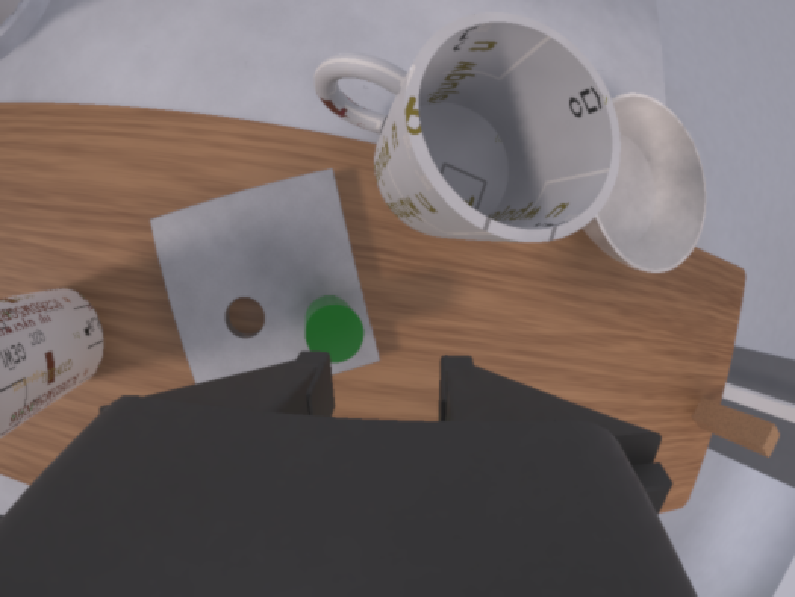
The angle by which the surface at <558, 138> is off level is 87 deg.
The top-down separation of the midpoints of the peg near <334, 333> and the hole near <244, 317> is 42 mm.
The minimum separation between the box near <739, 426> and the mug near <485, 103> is 249 mm.
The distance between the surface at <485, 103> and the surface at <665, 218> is 153 mm.
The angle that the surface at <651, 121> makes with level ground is 71 deg.
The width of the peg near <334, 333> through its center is 24 mm.
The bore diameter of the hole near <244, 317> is 21 mm.
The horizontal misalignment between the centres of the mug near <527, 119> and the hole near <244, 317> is 132 mm.
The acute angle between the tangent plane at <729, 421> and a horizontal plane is 90 deg.
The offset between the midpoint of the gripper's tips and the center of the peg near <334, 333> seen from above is 7 mm.
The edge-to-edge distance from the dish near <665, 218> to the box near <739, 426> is 151 mm.
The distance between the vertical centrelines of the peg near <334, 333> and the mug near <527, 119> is 103 mm.
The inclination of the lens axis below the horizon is 76 deg.
